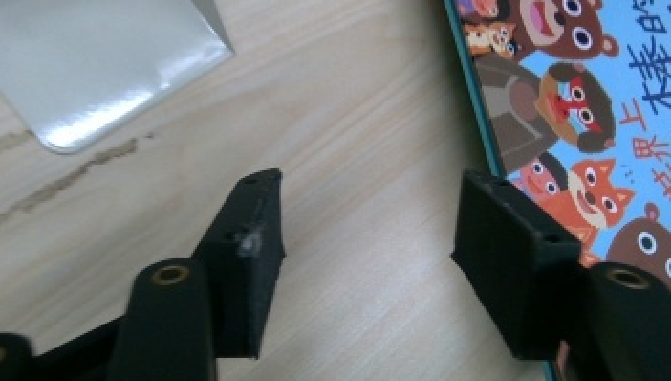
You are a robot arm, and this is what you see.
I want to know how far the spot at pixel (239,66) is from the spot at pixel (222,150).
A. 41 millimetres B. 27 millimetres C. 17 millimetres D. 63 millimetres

A. 41 millimetres

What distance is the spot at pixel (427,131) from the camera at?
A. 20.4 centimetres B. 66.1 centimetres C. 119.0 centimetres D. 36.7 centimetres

A. 20.4 centimetres

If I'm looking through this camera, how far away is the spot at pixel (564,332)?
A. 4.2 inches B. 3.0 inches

B. 3.0 inches

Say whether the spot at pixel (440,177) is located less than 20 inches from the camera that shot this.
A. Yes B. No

A. Yes

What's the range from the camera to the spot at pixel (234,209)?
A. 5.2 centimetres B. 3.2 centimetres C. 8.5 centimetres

C. 8.5 centimetres

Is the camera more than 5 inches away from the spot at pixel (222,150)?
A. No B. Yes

B. Yes

